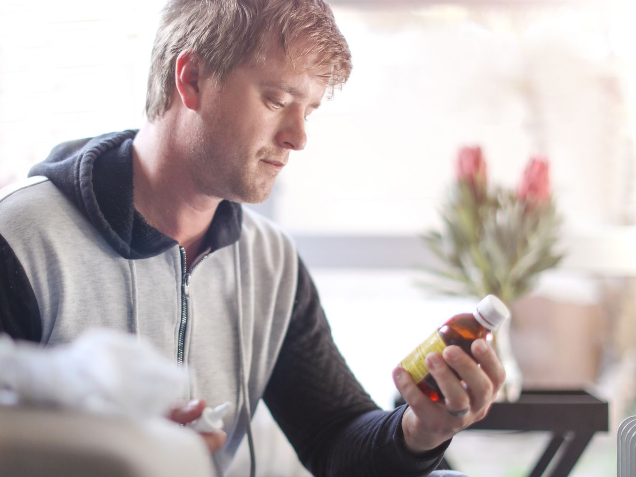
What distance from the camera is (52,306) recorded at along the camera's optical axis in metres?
1.06

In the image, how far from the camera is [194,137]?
119 cm

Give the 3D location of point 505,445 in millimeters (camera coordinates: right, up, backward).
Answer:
(508, -562, -2094)

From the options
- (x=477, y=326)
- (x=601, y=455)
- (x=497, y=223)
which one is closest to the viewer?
(x=477, y=326)

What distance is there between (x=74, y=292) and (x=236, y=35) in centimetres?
46

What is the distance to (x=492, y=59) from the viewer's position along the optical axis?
6.84ft

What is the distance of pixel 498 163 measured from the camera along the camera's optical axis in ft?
6.84

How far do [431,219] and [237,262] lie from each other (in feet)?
3.03

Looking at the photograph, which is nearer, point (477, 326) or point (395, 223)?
point (477, 326)

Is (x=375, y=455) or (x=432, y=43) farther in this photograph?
(x=432, y=43)

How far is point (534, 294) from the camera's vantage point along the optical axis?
81.8 inches

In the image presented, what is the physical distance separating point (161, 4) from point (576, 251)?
4.14 ft

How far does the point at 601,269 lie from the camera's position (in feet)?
6.74

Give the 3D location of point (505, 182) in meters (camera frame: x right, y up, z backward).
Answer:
(0.50, 0.15, -2.07)

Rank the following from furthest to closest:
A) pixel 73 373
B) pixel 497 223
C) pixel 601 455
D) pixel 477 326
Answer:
pixel 601 455 → pixel 497 223 → pixel 477 326 → pixel 73 373

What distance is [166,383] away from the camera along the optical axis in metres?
0.58

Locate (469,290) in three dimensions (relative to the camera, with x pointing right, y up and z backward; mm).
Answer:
(353, -123, -1810)

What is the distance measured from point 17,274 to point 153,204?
27cm

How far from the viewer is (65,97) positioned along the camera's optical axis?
6.37ft

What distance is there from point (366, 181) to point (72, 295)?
45.6 inches

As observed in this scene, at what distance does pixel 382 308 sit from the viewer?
83.0 inches

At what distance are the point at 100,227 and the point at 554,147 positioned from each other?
1.39 meters

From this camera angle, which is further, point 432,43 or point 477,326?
point 432,43
